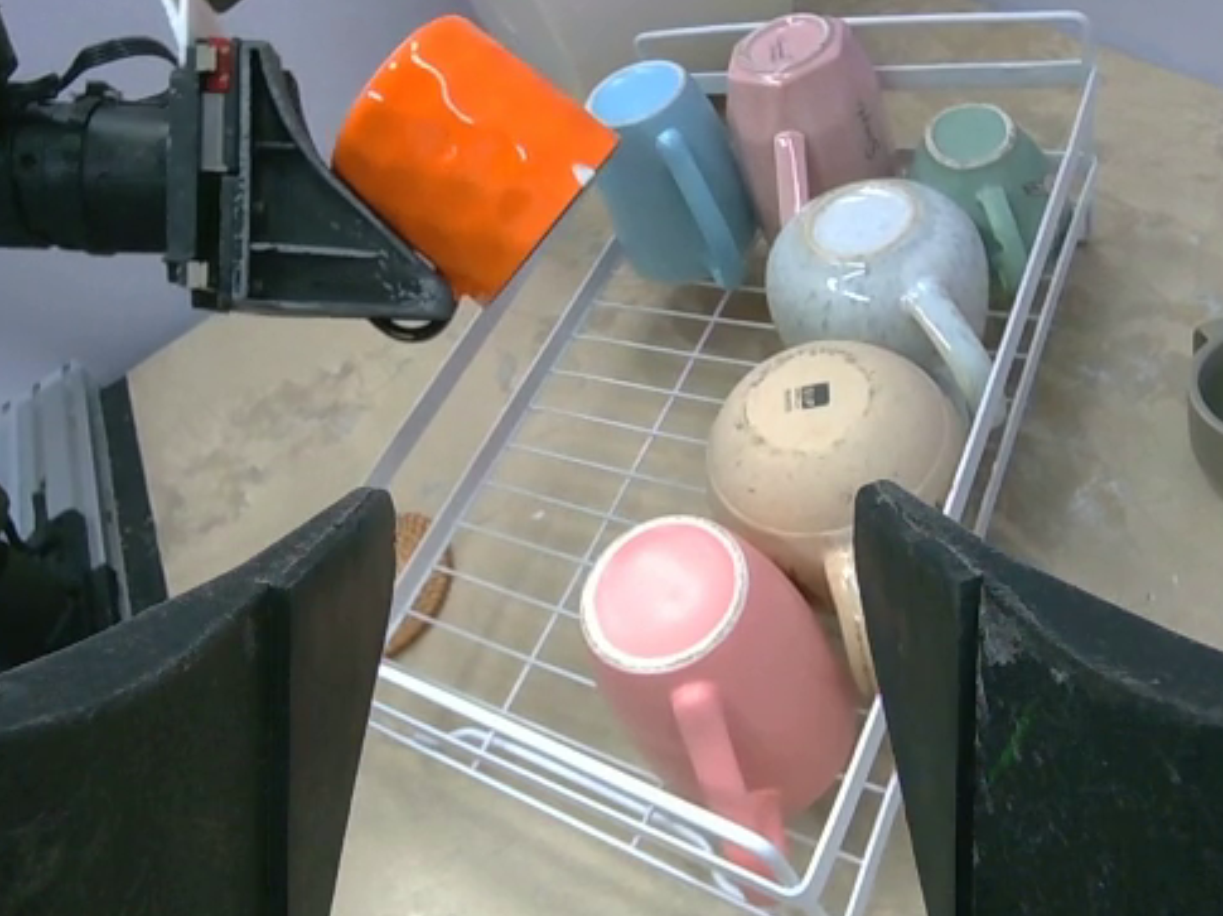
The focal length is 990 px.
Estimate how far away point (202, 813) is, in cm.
8.3
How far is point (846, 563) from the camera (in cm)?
34.4
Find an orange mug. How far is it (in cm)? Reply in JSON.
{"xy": [465, 147], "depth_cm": 36.5}
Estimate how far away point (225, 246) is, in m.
0.361
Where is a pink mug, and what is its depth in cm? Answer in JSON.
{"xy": [722, 682], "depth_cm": 30.0}
